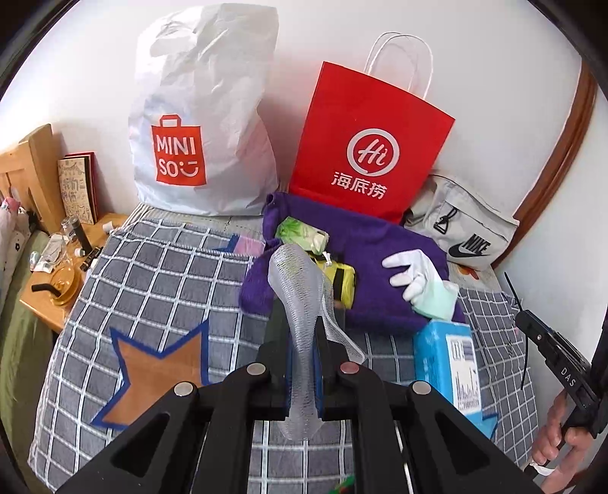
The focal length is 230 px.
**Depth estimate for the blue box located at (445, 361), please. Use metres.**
0.234

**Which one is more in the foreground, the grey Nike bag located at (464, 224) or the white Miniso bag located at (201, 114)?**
white Miniso bag

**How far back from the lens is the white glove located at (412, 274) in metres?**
0.355

